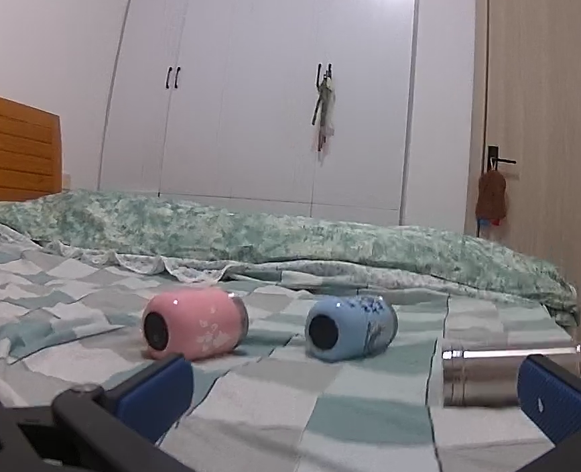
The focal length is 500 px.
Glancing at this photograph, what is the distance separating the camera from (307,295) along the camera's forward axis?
1.050m

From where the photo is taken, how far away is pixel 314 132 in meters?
2.491

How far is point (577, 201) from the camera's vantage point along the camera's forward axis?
2139 millimetres

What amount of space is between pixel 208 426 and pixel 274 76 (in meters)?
2.396

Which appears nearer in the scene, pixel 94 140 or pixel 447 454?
pixel 447 454

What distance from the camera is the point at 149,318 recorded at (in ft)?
1.838

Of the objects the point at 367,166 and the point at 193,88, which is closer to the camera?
the point at 367,166

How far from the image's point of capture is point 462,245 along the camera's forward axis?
4.155 ft

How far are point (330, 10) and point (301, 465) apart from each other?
8.395ft

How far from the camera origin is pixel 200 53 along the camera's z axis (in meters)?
2.673

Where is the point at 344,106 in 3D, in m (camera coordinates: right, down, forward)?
(0.265, -0.651, 2.450)

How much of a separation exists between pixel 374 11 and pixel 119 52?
1.558 m

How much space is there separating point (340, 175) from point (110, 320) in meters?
1.902

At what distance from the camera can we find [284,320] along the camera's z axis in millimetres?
834

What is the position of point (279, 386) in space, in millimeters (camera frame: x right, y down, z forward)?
(-13, 150, 483)

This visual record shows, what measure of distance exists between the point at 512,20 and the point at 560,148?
71.8 centimetres

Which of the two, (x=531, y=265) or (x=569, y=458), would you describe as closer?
(x=569, y=458)

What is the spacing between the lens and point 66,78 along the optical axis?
243.8 centimetres

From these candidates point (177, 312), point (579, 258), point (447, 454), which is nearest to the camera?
point (447, 454)

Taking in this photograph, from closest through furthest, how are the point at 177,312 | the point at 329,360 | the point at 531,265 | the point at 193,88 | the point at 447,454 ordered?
the point at 447,454
the point at 177,312
the point at 329,360
the point at 531,265
the point at 193,88

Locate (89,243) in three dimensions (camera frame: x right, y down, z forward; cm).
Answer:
(-59.7, 2.0, 139.2)

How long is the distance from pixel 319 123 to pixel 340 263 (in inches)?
57.18

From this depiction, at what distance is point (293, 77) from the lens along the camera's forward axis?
252.3 cm
